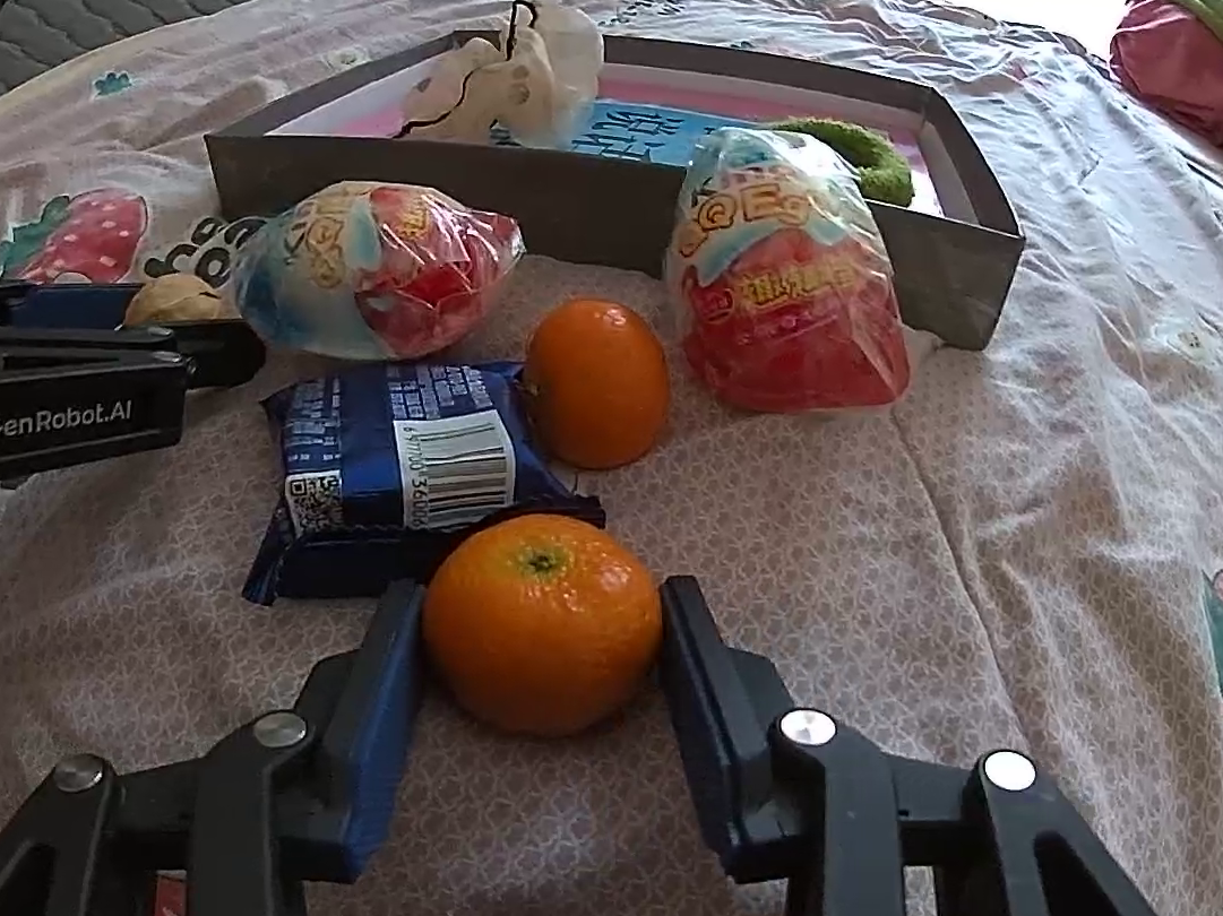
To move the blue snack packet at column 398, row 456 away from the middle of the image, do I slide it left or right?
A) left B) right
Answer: A
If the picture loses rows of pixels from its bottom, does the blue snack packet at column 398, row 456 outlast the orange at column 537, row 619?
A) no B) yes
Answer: B
